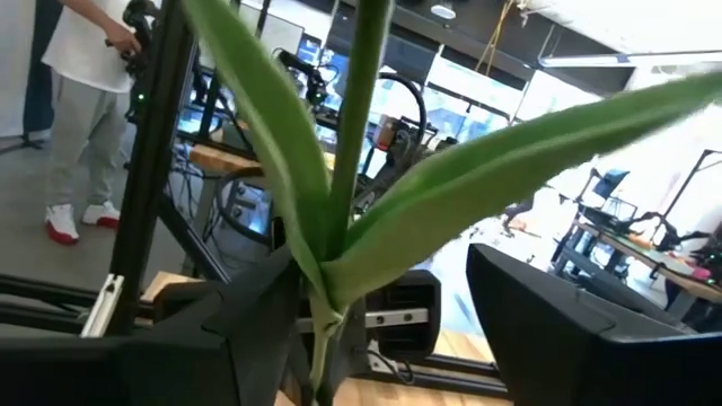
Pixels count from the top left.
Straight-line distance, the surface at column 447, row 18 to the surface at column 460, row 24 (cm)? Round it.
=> 20 centimetres
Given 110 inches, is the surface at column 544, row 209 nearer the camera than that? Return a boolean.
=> false
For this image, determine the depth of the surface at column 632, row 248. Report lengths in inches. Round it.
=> 123 inches
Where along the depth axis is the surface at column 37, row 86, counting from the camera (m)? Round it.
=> 2.79 metres
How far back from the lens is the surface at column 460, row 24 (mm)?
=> 4296 millimetres
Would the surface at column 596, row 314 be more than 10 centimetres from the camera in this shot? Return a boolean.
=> false
